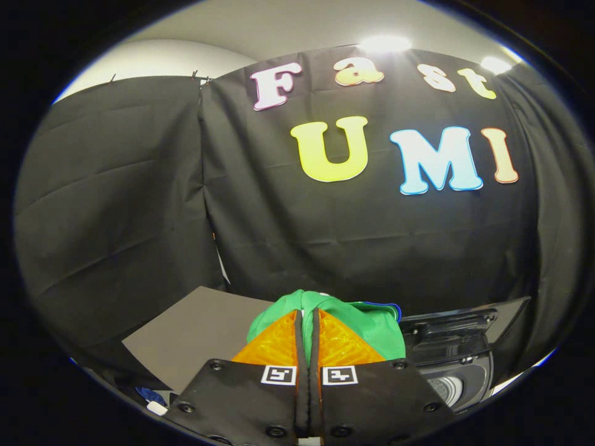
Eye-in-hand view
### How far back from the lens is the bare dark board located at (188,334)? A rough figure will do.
11 inches.

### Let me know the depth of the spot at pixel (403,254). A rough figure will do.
29 inches.

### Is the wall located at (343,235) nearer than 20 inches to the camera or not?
No.

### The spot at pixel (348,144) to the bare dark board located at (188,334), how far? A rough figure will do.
35 inches.

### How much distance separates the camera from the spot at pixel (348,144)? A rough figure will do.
30 inches.

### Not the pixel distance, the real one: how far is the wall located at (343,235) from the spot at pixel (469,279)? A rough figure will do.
26 inches.

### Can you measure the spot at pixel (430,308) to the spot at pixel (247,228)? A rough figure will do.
39 inches.

